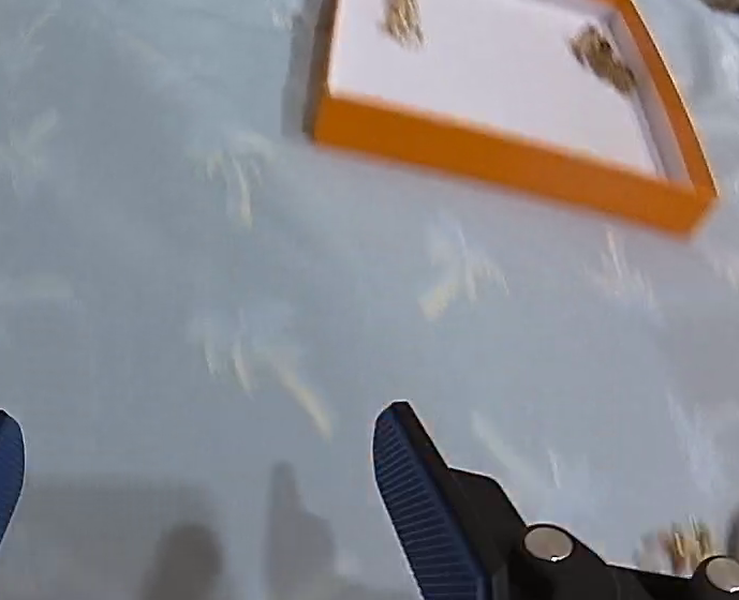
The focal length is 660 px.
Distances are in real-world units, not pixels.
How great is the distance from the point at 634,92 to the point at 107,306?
13.72 inches

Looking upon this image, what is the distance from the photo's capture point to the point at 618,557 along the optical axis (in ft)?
0.621

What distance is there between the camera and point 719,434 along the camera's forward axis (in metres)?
0.236

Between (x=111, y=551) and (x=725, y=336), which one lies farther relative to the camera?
(x=725, y=336)

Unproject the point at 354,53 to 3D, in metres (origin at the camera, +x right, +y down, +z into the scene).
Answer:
(-0.004, -0.134, 0.345)

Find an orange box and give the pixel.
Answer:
(506, 163)

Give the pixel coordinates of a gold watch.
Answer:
(605, 53)

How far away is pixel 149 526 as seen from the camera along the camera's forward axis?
15.8 centimetres

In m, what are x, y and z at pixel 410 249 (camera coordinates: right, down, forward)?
(0.016, -0.020, 0.259)

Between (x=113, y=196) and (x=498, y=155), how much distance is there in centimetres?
16.7

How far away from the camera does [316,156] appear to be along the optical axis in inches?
11.14

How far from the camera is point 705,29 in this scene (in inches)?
17.32

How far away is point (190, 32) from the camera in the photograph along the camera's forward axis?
32.2 cm

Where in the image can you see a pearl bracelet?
[401,4]

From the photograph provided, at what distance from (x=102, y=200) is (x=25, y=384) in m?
0.086

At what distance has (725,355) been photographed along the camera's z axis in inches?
10.54

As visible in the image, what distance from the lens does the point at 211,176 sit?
256 millimetres

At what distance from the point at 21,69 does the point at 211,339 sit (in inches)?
7.07

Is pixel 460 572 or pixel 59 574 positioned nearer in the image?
pixel 460 572

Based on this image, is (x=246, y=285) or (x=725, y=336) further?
(x=725, y=336)
